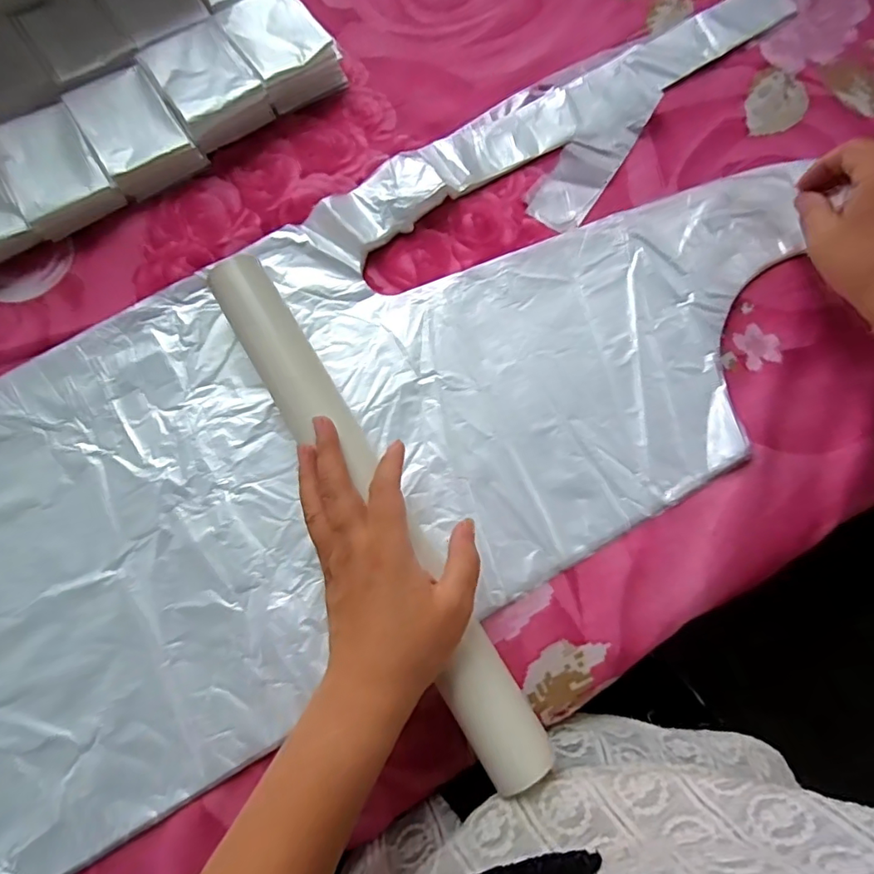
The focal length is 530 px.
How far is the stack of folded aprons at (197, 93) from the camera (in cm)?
40.8
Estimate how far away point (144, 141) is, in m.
0.387
